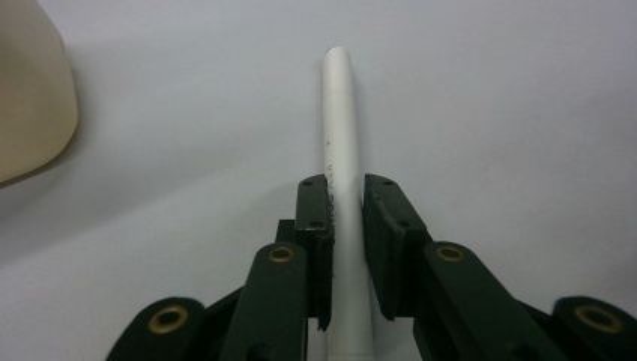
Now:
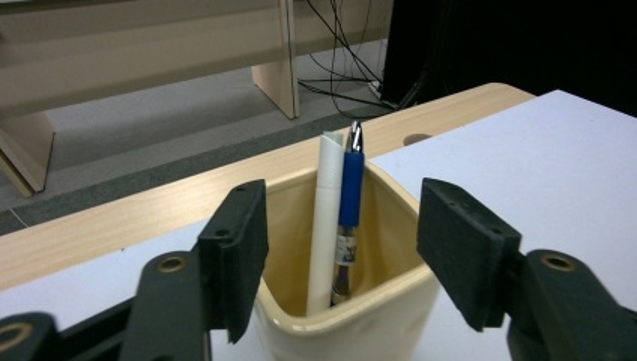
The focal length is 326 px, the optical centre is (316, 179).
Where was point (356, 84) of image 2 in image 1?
out of view
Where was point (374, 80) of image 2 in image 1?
out of view
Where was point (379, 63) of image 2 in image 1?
out of view
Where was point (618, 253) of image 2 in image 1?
[505, 33]
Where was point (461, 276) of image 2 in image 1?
on the gripper
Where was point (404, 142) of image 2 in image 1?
out of view
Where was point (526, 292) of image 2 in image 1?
on the gripper
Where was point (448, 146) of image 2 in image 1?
out of view
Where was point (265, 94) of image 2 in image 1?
out of view
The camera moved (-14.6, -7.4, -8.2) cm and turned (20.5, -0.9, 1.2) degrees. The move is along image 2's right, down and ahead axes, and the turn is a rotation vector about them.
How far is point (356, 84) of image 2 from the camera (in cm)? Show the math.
In image 1: out of view, so can't triangulate
Depth by eye ≈ 202.0 cm
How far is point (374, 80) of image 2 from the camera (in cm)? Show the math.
In image 1: out of view, so can't triangulate
Depth by eye ≈ 185.9 cm
